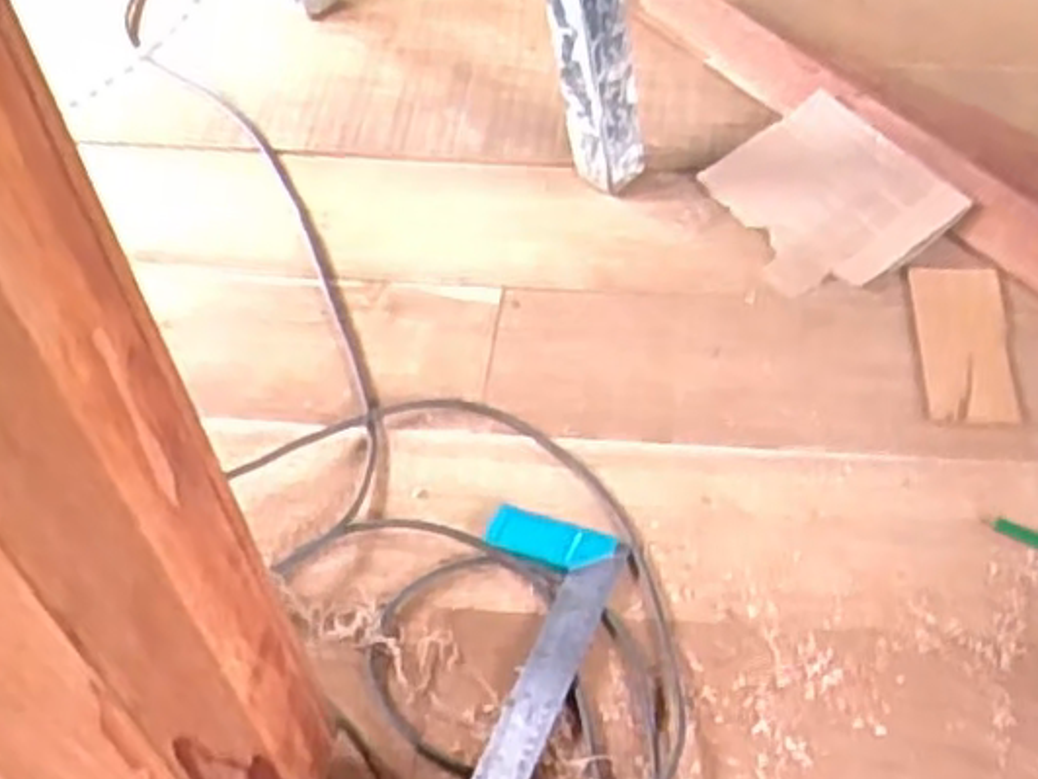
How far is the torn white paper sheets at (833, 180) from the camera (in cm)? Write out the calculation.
Edges: (767, 283), (931, 169)
Actual span ≈ 19.1 cm
Span in the image = √((931 − 767)² + (283 − 169)²) = 200 px
Focal length ≈ 1220 px
Depth = focal length × actual span ÷ span in the image = 1220 × 19.1 ÷ 200 = 116.5 cm
